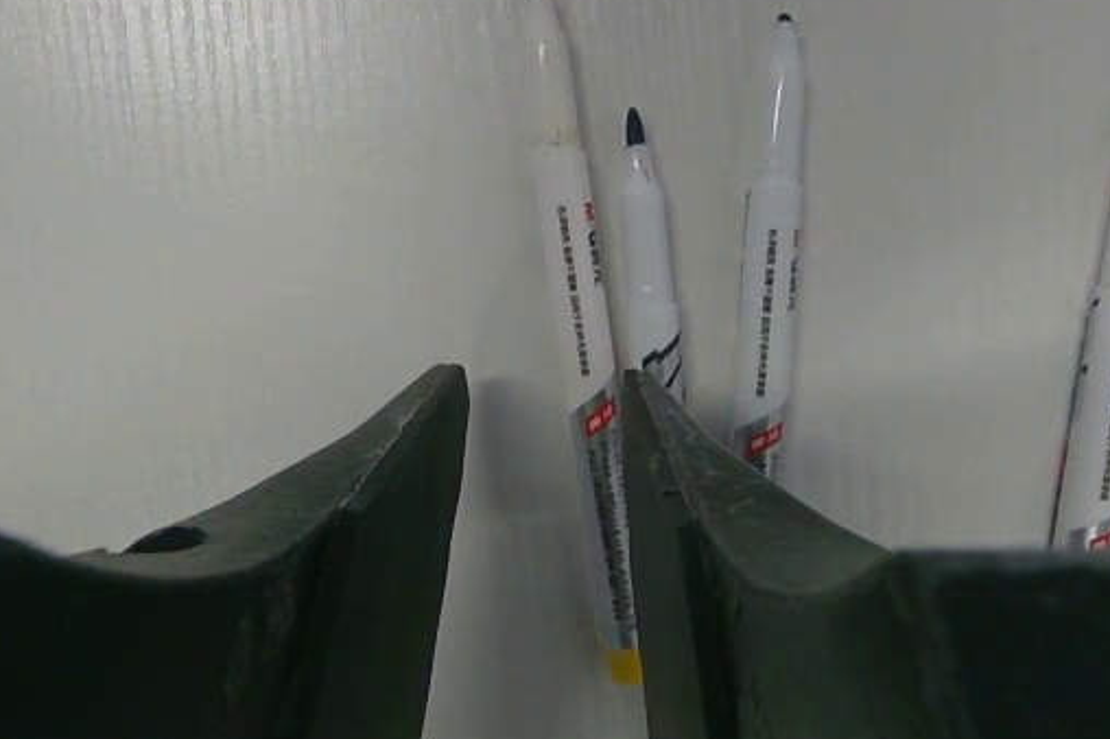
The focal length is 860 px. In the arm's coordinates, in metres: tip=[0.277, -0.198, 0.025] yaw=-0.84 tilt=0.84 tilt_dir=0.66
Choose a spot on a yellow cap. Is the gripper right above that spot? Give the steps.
Yellow cap: pixel (623, 663)
Where the gripper would land: (577, 386)
Gap right in the picture ≈ 0.010 m
Gap up in the picture ≈ -0.053 m
Picture right, in the arm's axes = (cos(yaw), sin(yaw)) = (cos(-0.84), sin(-0.84)) = (0.667, -0.745)
Picture up, in the arm's axes = (-sin(yaw), cos(yaw)) = (0.745, 0.667)
Move = gap right × picture right + gap up × picture up = 0.010 × (0.667, -0.745) + (-0.053) × (0.745, 0.667) = (-0.033, -0.043) m
New position = tip + move = (0.277, -0.198) + (-0.033, -0.043) = (0.244, -0.241) m
Length of the move = √((-0.033)² + (-0.043)²) = 0.054 m
Lined up (within 0.02 m)? 0.054 ≥ 0.02, so no
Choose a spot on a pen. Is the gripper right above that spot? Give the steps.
Pen: pixel (763, 359)
Where the gripper would land: (577, 386)
Gap right in the picture ≈ 0.035 m
Gap up in the picture ≈ 0.005 m
Picture right, in the arm's axes = (cos(yaw), sin(yaw)) = (cos(-0.84), sin(-0.84)) = (0.667, -0.745)
Picture up, in the arm's axes = (-sin(yaw), cos(yaw)) = (0.745, 0.667)
Move = gap right × picture right + gap up × picture up = 0.035 × (0.667, -0.745) + 0.005 × (0.745, 0.667) = (0.027, -0.023) m
New position = tip + move = (0.277, -0.198) + (0.027, -0.023) = (0.304, -0.221) m
Length of the move = √(0.027² + (-0.023)²) = 0.035 m
Lined up (within 0.02 m)? 0.035 ≥ 0.02, so no
